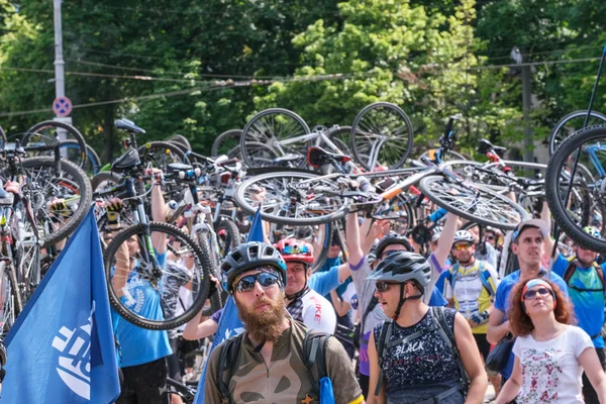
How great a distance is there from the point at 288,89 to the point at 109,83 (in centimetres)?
1046

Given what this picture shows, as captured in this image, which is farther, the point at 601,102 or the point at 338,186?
the point at 601,102

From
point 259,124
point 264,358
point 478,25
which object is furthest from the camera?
point 478,25

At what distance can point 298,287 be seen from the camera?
234 inches

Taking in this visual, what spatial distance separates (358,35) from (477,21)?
6.68 metres

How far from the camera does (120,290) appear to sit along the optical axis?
8.05 metres

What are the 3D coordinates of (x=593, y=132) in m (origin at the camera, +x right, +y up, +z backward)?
(1.99, 0.48, -6.94)

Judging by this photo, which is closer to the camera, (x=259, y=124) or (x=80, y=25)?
(x=259, y=124)

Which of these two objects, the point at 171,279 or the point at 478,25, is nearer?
the point at 171,279

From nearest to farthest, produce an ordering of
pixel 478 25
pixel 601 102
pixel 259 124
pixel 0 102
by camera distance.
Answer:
pixel 259 124 < pixel 601 102 < pixel 478 25 < pixel 0 102

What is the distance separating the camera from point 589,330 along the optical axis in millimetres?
8016

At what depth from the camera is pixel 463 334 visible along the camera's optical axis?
4.79 m

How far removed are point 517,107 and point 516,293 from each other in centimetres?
2687

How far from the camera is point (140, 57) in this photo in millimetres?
37812

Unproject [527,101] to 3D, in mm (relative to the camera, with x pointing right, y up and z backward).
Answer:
(7301, 3265, -32812)

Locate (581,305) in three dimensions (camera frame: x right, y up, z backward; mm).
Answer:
(2258, -840, -8195)

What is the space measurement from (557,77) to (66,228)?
28069 millimetres

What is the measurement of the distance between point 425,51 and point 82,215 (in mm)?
23872

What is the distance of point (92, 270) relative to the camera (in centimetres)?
530

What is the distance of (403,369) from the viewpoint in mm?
4816

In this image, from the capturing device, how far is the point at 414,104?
3117cm

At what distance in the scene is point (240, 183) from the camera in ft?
30.5

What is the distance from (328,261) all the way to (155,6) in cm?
3157
